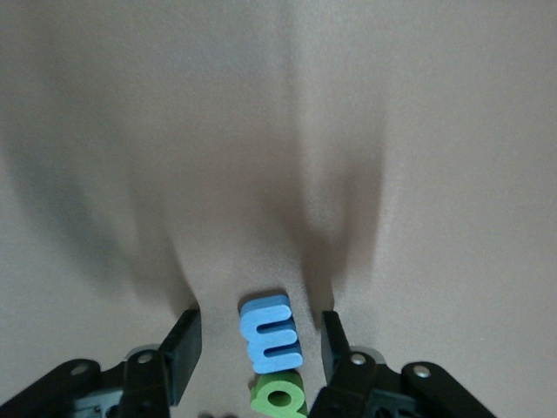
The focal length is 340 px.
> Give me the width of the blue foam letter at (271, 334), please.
approximately 22 mm
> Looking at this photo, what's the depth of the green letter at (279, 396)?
approximately 171 mm
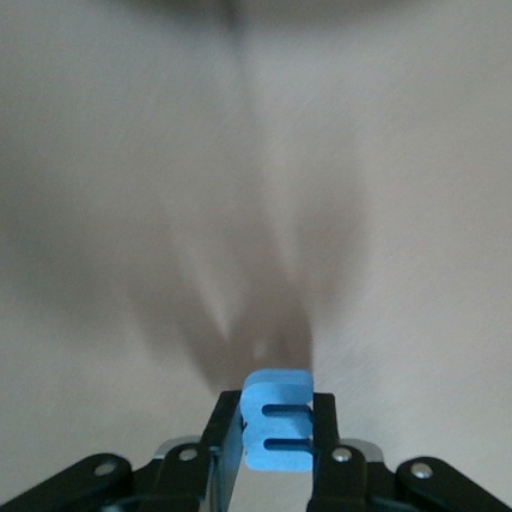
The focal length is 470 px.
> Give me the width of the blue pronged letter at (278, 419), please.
approximately 22 mm
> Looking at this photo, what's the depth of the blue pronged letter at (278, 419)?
approximately 143 mm
